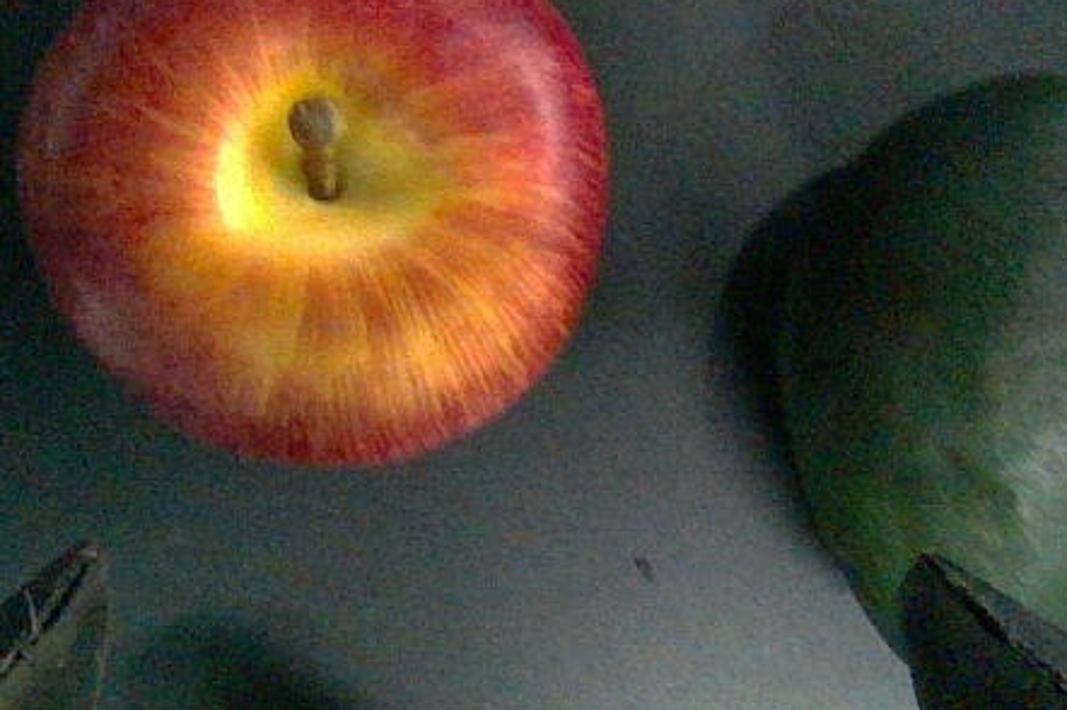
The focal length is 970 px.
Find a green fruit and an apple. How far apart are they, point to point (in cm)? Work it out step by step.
Green fruit: at (993, 344), depth ≈ 13.0 cm
Apple: at (310, 175), depth ≈ 12.3 cm
Gap across the image ≈ 9.4 cm
Depth gap = 13.0 − 12.3 = 0.7 cm
Straight-line distance = √(gap across the image² + depth gap²) = √(9.4² + 0.7²) = 9.4 cm
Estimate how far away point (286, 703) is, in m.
0.182
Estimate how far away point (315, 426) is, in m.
0.121
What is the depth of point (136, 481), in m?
0.182
